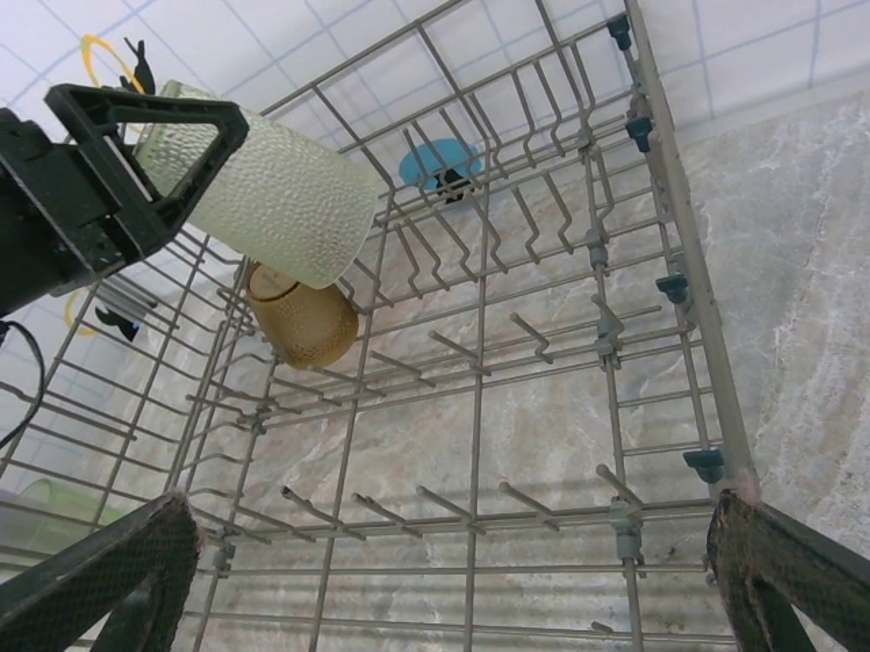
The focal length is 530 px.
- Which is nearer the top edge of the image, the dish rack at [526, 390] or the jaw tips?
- The dish rack at [526, 390] is nearer the top of the image than the jaw tips.
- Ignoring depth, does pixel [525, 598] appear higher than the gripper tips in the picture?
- No.
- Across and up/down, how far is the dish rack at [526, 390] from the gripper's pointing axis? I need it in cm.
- Aligning the claw with the dish rack at [526, 390] in the end effector's frame takes 5.6 cm to the right and 13.4 cm down.
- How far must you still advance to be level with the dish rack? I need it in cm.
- About 25.2 cm along the axis.
